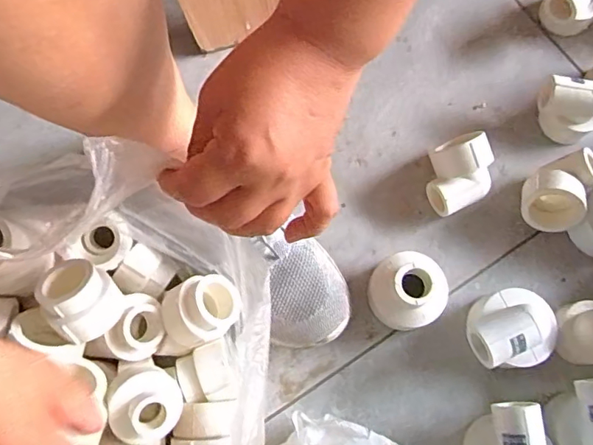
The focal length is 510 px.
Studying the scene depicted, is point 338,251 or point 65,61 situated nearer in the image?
point 65,61

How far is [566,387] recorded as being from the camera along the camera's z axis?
15.85 inches

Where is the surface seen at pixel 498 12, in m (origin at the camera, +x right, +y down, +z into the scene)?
(0.215, -0.223, 0.532)

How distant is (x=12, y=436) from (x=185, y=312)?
0.519 feet

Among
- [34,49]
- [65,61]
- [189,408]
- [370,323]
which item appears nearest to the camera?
[34,49]

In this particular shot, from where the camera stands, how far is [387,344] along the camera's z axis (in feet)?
1.460

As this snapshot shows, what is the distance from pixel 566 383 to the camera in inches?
15.89

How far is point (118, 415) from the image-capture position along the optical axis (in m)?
0.346

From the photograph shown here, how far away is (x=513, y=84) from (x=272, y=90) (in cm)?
35.6

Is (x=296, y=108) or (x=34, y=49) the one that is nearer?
(x=34, y=49)

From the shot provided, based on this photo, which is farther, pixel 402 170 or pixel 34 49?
pixel 402 170

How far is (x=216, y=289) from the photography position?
39.0cm

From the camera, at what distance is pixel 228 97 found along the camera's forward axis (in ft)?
0.821

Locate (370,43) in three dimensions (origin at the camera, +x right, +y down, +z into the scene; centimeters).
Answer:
(3.6, -8.7, 24.5)

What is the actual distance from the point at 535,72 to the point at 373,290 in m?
0.280

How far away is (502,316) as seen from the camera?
0.390 m

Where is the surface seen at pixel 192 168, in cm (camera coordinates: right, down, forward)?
(-5.3, -2.8, 26.0)

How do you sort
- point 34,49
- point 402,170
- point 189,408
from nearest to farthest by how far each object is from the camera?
point 34,49 → point 189,408 → point 402,170

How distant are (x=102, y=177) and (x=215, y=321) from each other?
149 millimetres

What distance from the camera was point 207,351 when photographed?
0.395m

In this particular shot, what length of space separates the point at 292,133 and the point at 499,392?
1.001 feet

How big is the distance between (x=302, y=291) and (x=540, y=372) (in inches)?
8.35

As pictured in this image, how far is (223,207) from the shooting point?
0.267 metres
